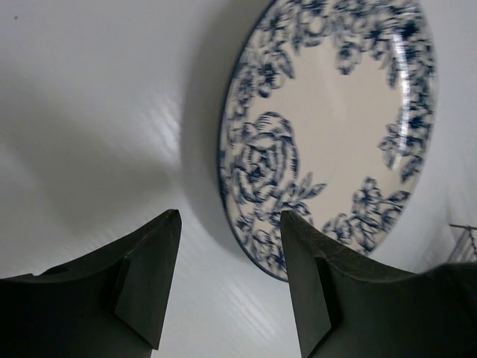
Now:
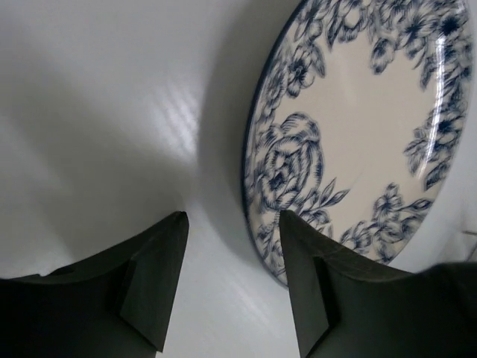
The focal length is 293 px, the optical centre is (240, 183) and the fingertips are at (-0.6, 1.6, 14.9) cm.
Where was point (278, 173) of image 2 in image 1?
[256, 167]
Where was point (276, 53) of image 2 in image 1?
[244, 57]
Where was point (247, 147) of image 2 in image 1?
[221, 140]
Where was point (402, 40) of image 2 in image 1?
[366, 43]
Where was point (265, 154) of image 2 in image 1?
[241, 148]
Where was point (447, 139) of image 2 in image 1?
[419, 134]
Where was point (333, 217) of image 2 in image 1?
[313, 209]
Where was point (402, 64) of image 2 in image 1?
[368, 65]
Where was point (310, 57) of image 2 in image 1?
[278, 60]
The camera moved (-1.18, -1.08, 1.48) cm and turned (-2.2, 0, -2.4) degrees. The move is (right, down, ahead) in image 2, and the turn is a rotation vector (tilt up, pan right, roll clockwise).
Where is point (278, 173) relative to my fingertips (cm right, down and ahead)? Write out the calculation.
Match in image 1: (256, 167)
Lens distortion: small
With the camera's turn undone = (256, 167) rotated by (2.2, 0, 2.4) degrees = (257, 156)
Shift in x = 257 - 278 = -21 px
Pixels from centre = 257 - 240 = 17 px
Depth = (focal length * move right - pixels from centre * move ahead) / shift = (293 * (-1.18) - 17 * 1.48) / (-21) = (-345.74 - 25.16) / (-21) = -370.9 / (-21) = 17.7 cm
Right of the camera = (x - centre x) * depth / focal length = (278 - 240) * 17.7 / 293 = 2.3 cm
Down from the camera = (y - centre y) * depth / focal length = (173 - 183) * 17.7 / 293 = -0.6 cm
From the fingertips = (right, down, depth) - fingertips = (2.3, -0.6, 17.7) - (-0.6, 1.6, 14.9) = (2.9, -2.2, 2.8) cm
Between the fingers? no
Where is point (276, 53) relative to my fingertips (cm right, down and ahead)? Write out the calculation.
Match in image 1: (244, 57)
Lens distortion: small
With the camera's turn undone = (244, 57) rotated by (2.2, 0, 2.4) degrees = (250, 44)
Shift in x = 250 - 276 = -26 px
Pixels from centre = 250 - 240 = 10 px
Depth = (focal length * move right - pixels from centre * move ahead) / shift = (293 * (-1.18) - 10 * 1.48) / (-26) = (-345.74 - 14.8) / (-26) = -360.54 / (-26) = 13.9 cm
Right of the camera = (x - centre x) * depth / focal length = (276 - 240) * 13.9 / 293 = 1.7 cm
Down from the camera = (y - centre y) * depth / focal length = (53 - 183) * 13.9 / 293 = -6.2 cm
From the fingertips = (right, down, depth) - fingertips = (1.7, -6.2, 13.9) - (-0.6, 1.6, 14.9) = (2.3, -7.8, -1.0) cm
Between the fingers? no
